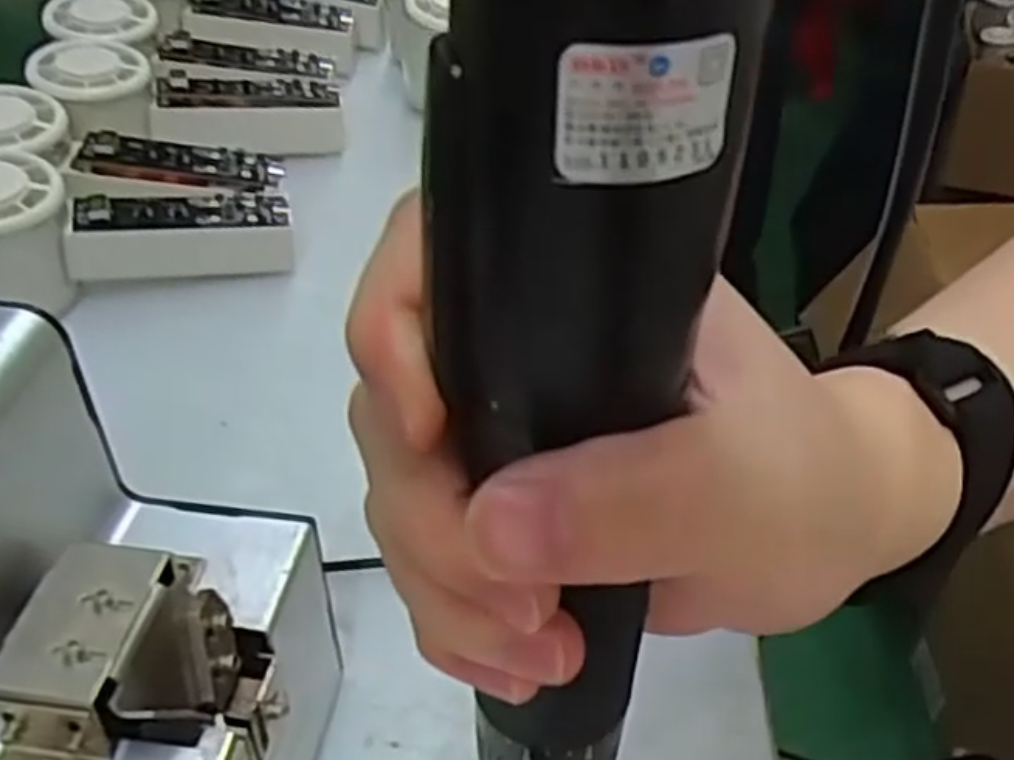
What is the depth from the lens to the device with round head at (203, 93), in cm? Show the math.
Edges: (26, 81), (343, 117)
Real size parallel to the image plane ≈ 16.4 cm
Size in pixels = √((343 − 26)² + (117 − 81)²) = 319 px
Focal length ≈ 1040 px
Depth = focal length × real size / size in pixels = 1040 × 16.4 / 319 = 53.5 cm
